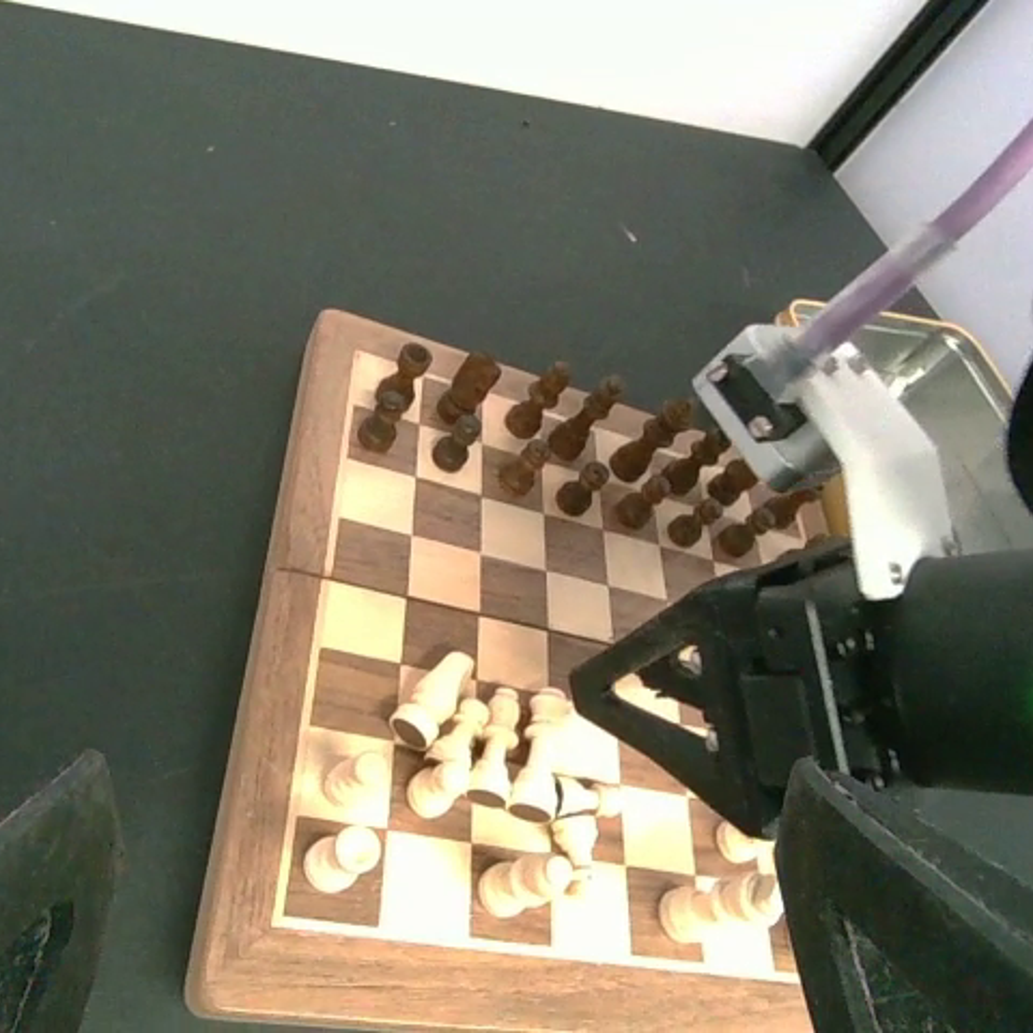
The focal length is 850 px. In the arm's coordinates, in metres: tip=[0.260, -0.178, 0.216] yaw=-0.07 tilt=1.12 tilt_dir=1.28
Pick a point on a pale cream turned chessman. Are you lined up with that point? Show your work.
Pale cream turned chessman: at (431, 704)
Going straight down, the gripper lands at: (181, 994)
Gap right in the picture ≈ 0.065 m
Gap up in the picture ≈ 0.090 m
Picture right, in the arm's axes = (cos(yaw), sin(yaw)) = (cos(-0.07), sin(-0.07)) = (0.998, -0.070)
Picture up, in the arm's axes = (-sin(yaw), cos(yaw)) = (0.070, 0.998)
Move = gap right · picture right + gap up · picture up = 0.065 · (0.998, -0.070) + 0.090 · (0.070, 0.998) = (0.071, 0.085) m
New position = tip + move = (0.260, -0.178) + (0.071, 0.085) = (0.331, -0.093) m
Length of the move = √(0.071² + 0.085²) = 0.111 m
Lined up (within 0.02 m)? 0.111 ≥ 0.02, so no
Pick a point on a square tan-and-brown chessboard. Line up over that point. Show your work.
Square tan-and-brown chessboard: at (403, 560)
Going straight down, the gripper lands at: (181, 994)
Gap right in the picture ≈ 0.055 m
Gap up in the picture ≈ 0.154 m
Picture right, in the arm's axes = (cos(yaw), sin(yaw)) = (cos(-0.07), sin(-0.07)) = (0.998, -0.070)
Picture up, in the arm's axes = (-sin(yaw), cos(yaw)) = (0.070, 0.998)
Move = gap right · picture right + gap up · picture up = 0.055 · (0.998, -0.070) + 0.154 · (0.070, 0.998) = (0.066, 0.150) m
New position = tip + move = (0.260, -0.178) + (0.066, 0.150) = (0.326, -0.028) m
Length of the move = √(0.066² + 0.150²) = 0.164 m
Already lined up (within 0.02 m)? 0.164 ≥ 0.02, so no
